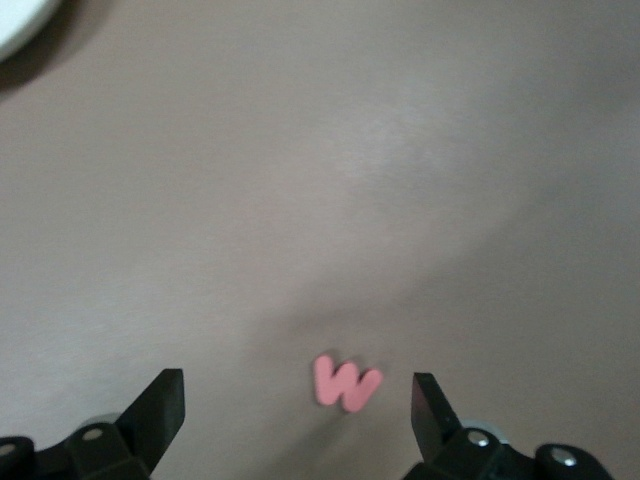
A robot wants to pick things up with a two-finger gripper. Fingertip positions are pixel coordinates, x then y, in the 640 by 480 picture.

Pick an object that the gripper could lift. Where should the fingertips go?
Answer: [[279, 365], [408, 395]]

